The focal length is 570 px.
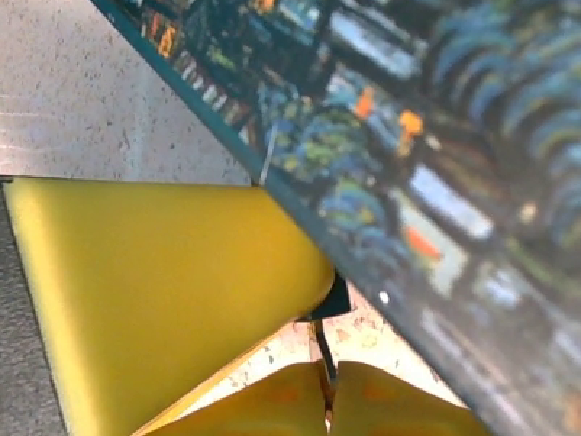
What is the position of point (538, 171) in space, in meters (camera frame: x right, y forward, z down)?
(0.019, 0.042, -0.004)

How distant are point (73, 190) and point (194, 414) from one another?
0.033 metres

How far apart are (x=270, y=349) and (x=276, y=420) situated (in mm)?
101

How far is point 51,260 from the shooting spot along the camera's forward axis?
6.9 cm

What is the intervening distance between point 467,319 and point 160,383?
40mm

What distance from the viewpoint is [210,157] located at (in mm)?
196

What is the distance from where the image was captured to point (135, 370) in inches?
2.75

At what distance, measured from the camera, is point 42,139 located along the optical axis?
13.26 inches

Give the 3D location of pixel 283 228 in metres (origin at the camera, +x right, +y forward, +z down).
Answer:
(-0.001, 0.082, 0.001)

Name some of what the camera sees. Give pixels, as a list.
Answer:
- key (322, 357)

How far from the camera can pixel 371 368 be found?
0.088 m

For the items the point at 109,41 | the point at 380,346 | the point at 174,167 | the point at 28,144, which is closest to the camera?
the point at 380,346

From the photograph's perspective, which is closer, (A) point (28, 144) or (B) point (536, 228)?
(B) point (536, 228)

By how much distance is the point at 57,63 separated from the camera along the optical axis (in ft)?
1.026

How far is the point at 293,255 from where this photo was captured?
0.082 meters

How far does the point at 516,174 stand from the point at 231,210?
0.045 meters

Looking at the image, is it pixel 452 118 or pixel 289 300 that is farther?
pixel 289 300

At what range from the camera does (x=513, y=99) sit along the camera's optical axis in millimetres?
43
